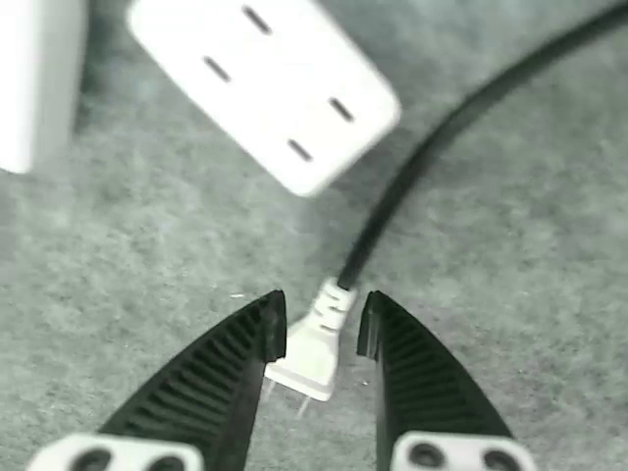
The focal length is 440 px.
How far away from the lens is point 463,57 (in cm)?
10.1

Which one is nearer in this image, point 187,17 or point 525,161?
point 187,17

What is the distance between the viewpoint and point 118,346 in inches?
5.98

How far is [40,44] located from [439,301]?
118mm

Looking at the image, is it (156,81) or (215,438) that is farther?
(156,81)

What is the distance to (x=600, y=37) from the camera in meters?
0.097

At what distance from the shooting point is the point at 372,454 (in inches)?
6.91

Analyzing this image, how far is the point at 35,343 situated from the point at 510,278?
0.518 ft

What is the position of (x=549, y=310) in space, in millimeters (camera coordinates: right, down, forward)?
(69, 23, 136)

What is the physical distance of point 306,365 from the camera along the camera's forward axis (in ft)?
0.467

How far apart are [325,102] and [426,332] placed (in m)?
0.060

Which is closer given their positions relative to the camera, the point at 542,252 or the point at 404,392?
the point at 404,392

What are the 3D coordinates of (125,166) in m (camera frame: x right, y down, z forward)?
(-0.053, -0.018, 0.118)

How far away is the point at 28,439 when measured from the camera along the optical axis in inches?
7.14

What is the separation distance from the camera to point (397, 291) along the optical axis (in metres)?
0.135

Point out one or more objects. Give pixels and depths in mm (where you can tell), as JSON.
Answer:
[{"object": "white two-prong plug", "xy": [311, 359], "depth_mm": 142}, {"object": "white outlet block", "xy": [266, 84], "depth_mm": 86}, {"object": "black cord", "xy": [433, 146]}]

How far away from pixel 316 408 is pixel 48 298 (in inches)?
3.86

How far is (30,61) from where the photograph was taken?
8.5 centimetres
